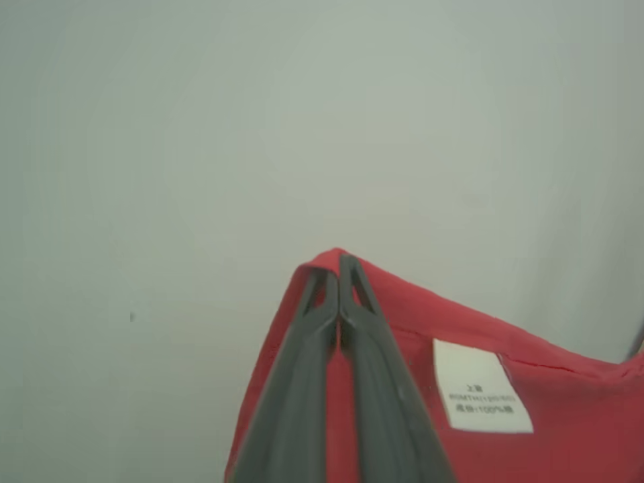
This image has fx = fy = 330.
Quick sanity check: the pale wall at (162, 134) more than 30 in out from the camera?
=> nope
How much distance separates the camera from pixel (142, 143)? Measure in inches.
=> roughly 12.4 in
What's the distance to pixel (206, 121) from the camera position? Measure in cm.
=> roughly 33.8 cm
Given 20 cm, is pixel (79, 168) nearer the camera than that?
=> nope
